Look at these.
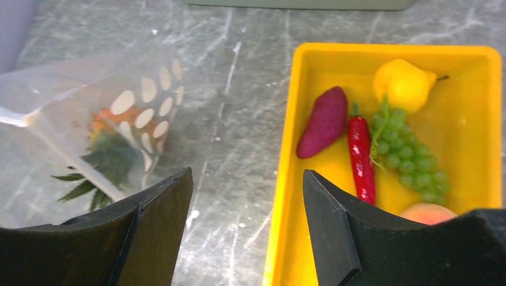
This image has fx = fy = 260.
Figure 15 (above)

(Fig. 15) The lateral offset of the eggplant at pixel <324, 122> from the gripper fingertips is 9.5 cm right.
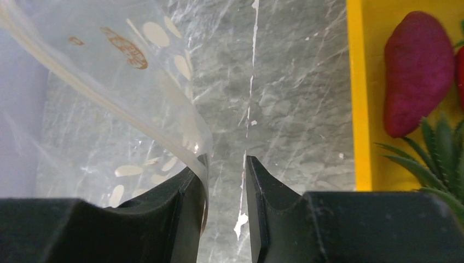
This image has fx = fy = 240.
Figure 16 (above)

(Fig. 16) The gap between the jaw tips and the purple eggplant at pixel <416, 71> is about 18.0 cm.
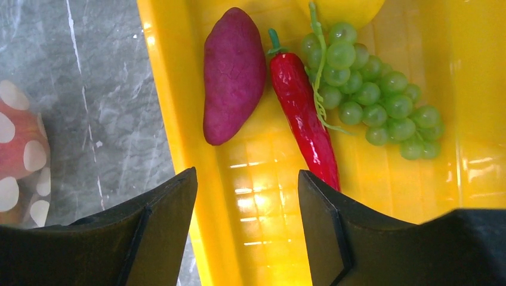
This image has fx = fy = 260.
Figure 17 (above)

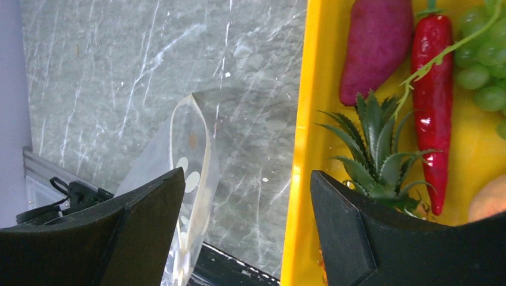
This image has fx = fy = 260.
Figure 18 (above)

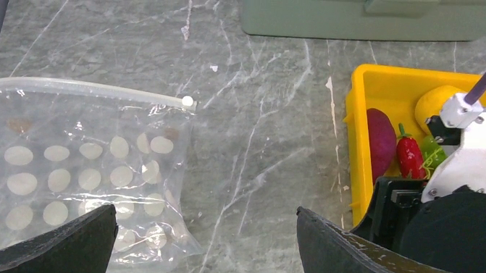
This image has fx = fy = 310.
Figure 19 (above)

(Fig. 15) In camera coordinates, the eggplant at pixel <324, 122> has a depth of 34.9 cm.
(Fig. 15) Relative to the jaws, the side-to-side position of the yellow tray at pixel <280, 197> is 3.5 cm right.
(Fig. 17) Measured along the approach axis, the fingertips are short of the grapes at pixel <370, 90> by 7.4 cm.
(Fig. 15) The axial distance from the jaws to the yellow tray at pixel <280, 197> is 7.5 cm.
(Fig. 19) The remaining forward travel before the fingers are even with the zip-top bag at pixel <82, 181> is 17.2 cm.
